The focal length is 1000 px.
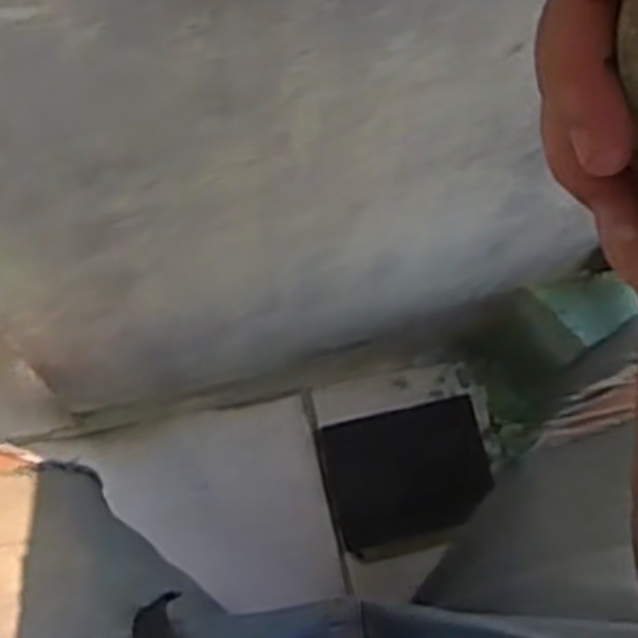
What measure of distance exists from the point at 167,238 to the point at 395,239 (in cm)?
17.0

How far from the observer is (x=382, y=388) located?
2.929 ft

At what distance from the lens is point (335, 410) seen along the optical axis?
0.883 meters

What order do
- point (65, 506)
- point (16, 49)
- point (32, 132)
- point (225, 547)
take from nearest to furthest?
point (16, 49) → point (32, 132) → point (65, 506) → point (225, 547)

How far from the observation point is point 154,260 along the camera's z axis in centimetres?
57.2

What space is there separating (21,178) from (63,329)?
21.8 centimetres

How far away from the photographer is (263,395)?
879 mm

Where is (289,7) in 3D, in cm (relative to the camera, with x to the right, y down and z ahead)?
(-1.1, -11.7, 37.7)

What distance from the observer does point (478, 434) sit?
883 mm

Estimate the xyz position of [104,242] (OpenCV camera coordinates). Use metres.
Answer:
(-0.114, -0.041, 0.531)

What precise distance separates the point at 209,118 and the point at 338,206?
151mm

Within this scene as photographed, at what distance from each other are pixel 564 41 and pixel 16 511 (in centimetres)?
50.7

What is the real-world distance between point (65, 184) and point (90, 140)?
0.117 ft

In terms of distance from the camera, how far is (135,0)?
1.148ft

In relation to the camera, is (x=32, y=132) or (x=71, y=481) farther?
(x=71, y=481)

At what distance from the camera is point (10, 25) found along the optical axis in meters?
0.345

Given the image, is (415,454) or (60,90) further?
(415,454)

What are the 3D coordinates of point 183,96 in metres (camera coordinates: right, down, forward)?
(-0.056, -0.092, 0.416)

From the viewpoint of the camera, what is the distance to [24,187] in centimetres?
45.4

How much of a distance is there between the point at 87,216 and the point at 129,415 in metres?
0.405

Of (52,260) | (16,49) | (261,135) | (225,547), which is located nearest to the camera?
(16,49)

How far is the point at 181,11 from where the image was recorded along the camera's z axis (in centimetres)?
36.3

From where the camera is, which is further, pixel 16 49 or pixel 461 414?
pixel 461 414
